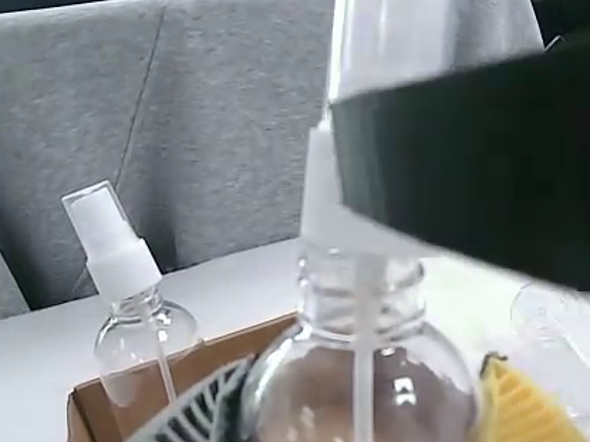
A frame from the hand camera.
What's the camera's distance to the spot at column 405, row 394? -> About 0.098 m
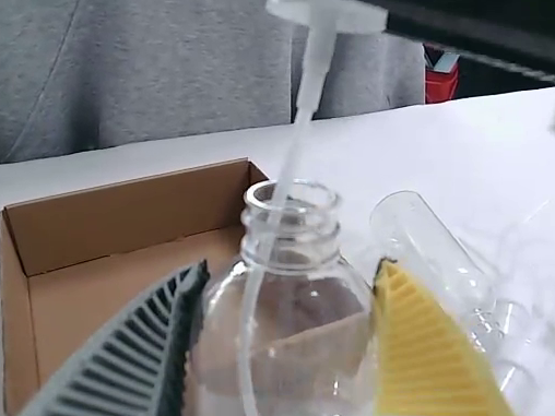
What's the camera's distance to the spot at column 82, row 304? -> About 0.355 m
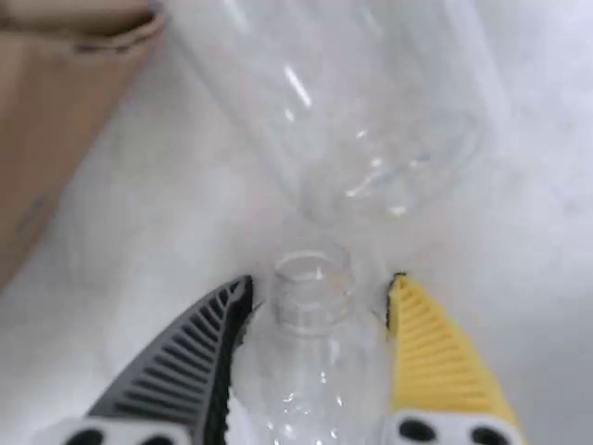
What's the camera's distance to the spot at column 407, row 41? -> About 0.103 m
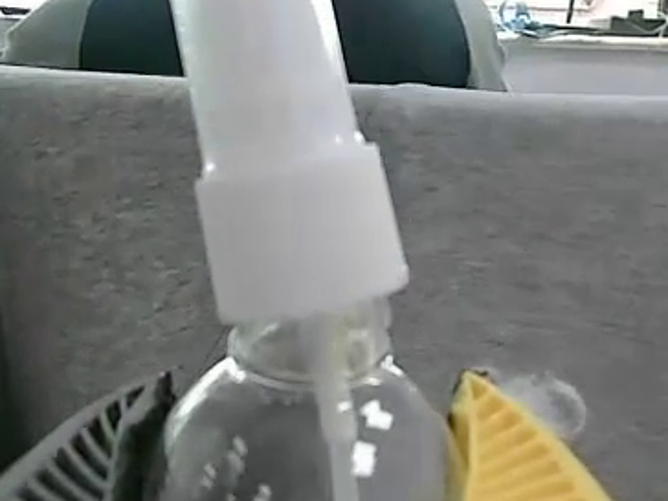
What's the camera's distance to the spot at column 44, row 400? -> About 0.410 m
